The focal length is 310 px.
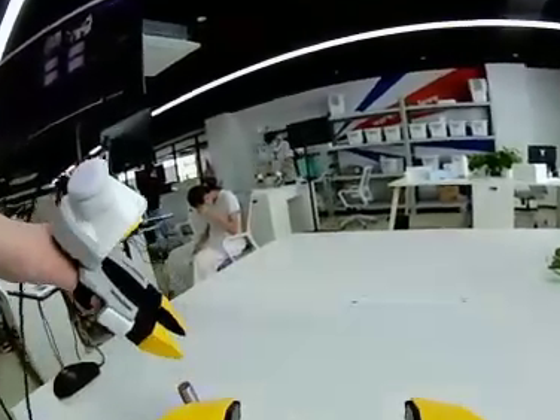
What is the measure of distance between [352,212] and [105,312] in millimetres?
5092

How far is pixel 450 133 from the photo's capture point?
4.798 metres

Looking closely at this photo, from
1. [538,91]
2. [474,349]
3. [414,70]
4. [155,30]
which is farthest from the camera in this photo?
[414,70]

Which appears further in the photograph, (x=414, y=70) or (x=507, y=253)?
(x=414, y=70)

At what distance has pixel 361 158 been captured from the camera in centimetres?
582.5

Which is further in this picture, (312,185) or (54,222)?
(312,185)

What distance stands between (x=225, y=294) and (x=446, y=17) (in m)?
4.534

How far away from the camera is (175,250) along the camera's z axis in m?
3.192

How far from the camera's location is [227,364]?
1.536 feet

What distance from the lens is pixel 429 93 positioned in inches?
197.60

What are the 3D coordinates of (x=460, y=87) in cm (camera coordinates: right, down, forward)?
(310.6, -235.2, 466.6)

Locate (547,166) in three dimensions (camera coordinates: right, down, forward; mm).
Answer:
(2896, -647, 2537)

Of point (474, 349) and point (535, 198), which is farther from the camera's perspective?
point (535, 198)

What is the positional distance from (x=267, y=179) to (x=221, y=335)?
207.35 inches

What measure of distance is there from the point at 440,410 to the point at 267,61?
4.887m

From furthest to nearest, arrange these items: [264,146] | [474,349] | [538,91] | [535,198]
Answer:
[264,146] > [538,91] > [535,198] > [474,349]

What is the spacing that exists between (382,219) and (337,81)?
3.002m

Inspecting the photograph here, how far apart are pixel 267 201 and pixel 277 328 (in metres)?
3.350

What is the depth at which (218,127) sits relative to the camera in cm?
660.0

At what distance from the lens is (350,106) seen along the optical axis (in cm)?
587.9

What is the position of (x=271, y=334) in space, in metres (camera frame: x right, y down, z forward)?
(-0.018, 0.226, 0.544)

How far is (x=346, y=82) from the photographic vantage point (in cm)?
583.4

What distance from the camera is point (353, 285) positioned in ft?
2.297
